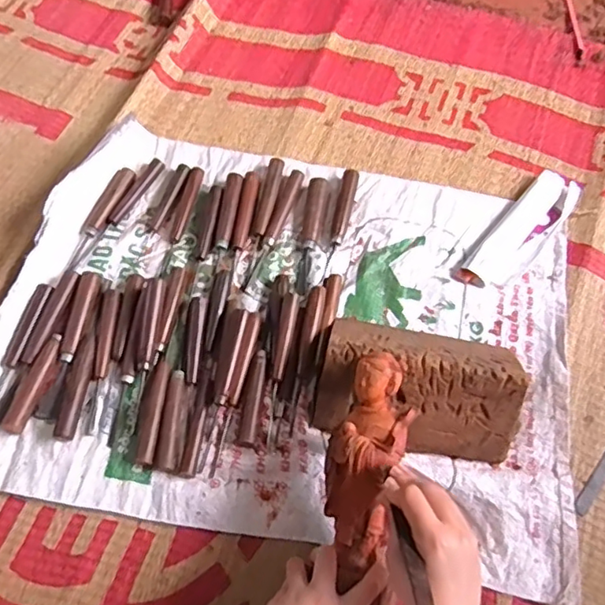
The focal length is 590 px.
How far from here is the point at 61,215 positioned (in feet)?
2.322

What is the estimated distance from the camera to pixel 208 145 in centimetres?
82.0

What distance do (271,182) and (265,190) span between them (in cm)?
1.4

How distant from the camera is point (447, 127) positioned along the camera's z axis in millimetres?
837

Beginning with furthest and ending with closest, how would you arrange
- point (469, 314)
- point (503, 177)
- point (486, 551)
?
point (503, 177), point (469, 314), point (486, 551)

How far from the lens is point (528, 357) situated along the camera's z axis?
679 mm

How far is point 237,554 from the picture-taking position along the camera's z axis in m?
0.594

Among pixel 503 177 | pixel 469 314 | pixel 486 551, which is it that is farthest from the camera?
pixel 503 177

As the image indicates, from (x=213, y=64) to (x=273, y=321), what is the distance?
443 millimetres

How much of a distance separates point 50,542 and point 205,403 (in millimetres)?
206

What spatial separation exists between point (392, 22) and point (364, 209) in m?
0.360

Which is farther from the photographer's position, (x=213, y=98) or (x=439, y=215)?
(x=213, y=98)

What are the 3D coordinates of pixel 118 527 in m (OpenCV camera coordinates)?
(-0.189, 0.231, 0.603)

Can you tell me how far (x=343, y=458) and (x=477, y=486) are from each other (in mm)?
166

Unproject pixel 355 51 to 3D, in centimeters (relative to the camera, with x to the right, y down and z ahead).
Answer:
(8.1, -38.3, 89.5)

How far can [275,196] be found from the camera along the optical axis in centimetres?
76.0

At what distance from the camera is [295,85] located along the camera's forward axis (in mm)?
873

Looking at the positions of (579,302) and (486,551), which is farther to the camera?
(579,302)

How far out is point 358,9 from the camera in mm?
933

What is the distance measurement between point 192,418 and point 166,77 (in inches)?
20.26

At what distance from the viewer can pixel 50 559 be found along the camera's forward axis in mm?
587

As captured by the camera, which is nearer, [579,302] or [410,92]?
[579,302]

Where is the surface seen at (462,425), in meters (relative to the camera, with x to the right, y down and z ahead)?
(0.168, 0.129, 0.620)
